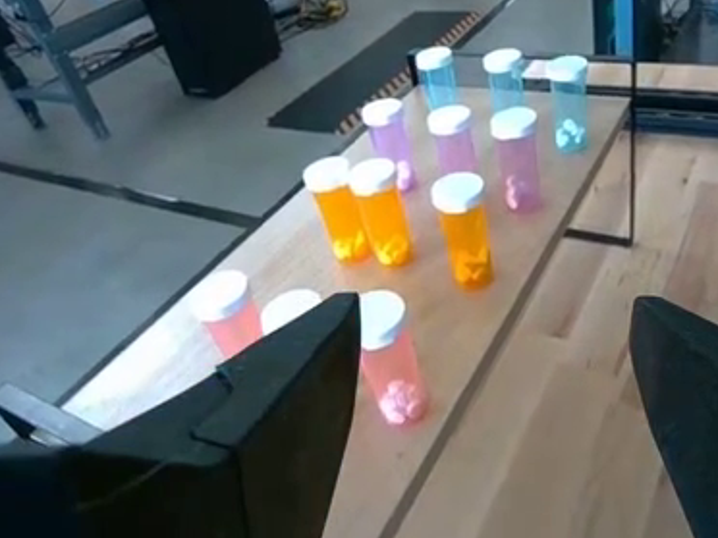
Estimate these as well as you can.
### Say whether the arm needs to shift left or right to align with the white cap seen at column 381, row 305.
left

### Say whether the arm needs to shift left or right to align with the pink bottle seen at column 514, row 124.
right

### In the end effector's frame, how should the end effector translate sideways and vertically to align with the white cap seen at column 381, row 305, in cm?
left 3.9 cm, down 6.4 cm

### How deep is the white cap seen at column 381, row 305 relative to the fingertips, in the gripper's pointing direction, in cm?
approximately 12.8 cm

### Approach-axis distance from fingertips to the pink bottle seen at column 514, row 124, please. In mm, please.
approximately 259 mm

